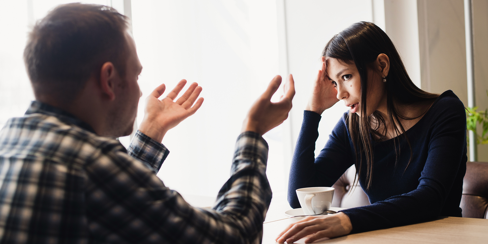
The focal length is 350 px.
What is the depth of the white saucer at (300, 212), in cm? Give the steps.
Edge pixels: (285, 211), (345, 209)
Real span ~ 18.5 cm
Span in pixels = sqrt((345 - 285)**2 + (211 - 209)**2) = 60 px
Depth = focal length * real span / span in pixels = 350 * 18.5 / 60 = 107.9 cm
